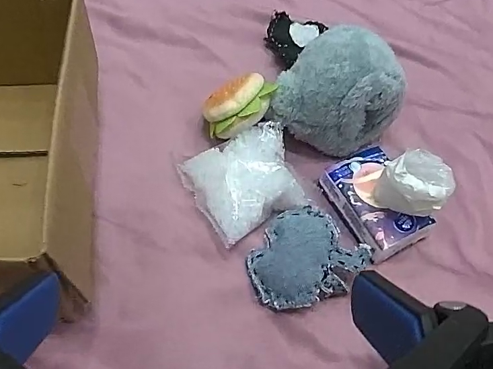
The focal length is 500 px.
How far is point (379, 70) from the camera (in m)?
0.308
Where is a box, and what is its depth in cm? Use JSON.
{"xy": [348, 183], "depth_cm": 31.9}
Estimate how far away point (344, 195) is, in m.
0.316
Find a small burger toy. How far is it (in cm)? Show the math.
Location: (239, 105)
Endpoints: (208, 122), (275, 84)
Size in pixels = sqrt((275 - 208)^2 + (122 - 84)^2) = 77 px
Real size: about 5.3 cm
Depth = focal length * real size / size in pixels = 500 * 5.3 / 77 = 34.4 cm
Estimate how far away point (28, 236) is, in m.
0.299
